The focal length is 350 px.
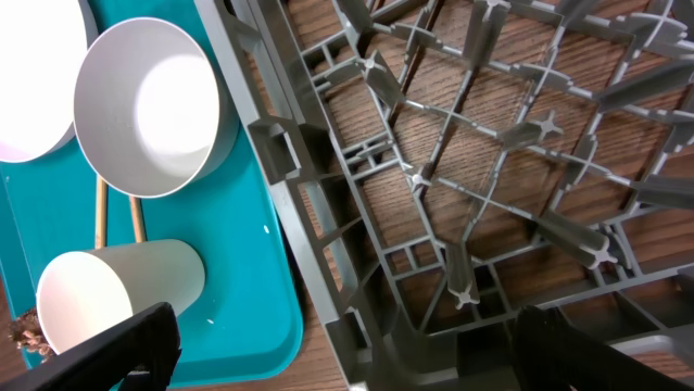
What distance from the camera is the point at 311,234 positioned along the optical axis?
0.515 feet

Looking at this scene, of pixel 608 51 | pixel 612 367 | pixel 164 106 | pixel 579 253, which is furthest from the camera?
pixel 164 106

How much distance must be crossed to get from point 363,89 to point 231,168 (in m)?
0.119

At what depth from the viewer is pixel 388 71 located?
0.532ft

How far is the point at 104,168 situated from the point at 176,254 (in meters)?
0.080

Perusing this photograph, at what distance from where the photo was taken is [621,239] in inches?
8.04

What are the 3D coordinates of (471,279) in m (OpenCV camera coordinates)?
(0.055, 0.037, 0.155)

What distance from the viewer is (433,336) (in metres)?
0.230

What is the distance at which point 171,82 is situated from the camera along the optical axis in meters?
0.274

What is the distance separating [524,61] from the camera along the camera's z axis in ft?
0.699

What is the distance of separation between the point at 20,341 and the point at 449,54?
1.430ft

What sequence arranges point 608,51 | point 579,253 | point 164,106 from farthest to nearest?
1. point 164,106
2. point 608,51
3. point 579,253

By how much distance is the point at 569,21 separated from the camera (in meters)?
0.191

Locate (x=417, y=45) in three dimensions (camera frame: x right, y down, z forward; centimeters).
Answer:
(4.4, -9.4, 22.0)

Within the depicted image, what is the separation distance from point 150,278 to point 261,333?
0.326 ft

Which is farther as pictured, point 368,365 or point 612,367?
point 368,365

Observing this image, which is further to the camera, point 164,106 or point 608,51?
point 164,106

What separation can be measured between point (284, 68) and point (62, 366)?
16.7cm

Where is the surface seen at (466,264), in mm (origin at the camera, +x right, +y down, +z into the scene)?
(60, 35, 178)

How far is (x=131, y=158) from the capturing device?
10.57 inches

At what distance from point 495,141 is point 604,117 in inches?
2.35

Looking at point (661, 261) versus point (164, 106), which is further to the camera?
point (164, 106)

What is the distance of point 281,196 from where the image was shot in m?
0.155
